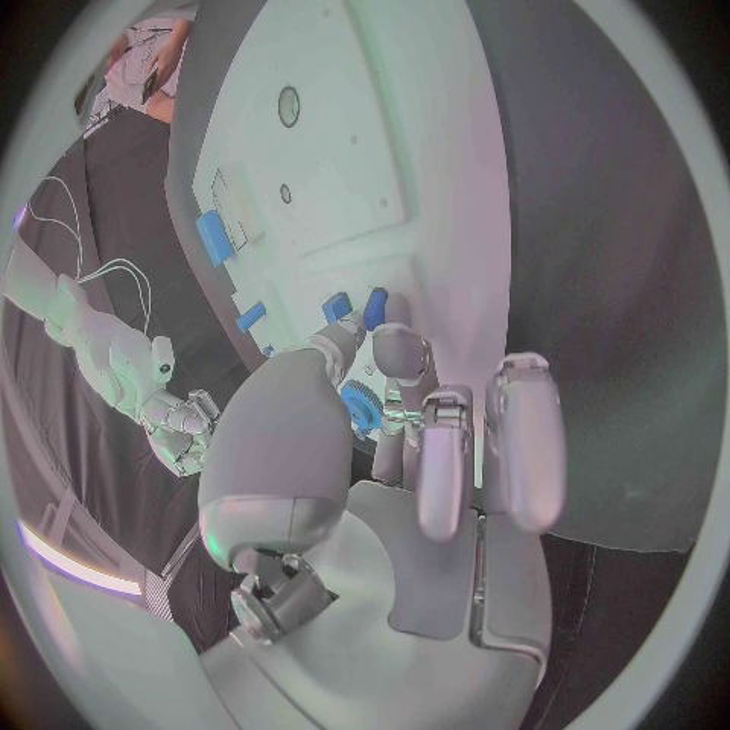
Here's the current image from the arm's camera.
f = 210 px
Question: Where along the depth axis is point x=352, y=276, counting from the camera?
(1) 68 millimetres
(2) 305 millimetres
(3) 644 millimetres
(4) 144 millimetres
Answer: 4

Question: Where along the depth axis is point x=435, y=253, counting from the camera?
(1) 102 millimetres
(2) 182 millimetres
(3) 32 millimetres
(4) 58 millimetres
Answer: 1

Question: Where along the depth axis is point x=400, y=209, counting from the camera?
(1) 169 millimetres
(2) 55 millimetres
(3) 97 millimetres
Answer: 3

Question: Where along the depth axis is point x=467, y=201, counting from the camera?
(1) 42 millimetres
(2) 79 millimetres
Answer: 2

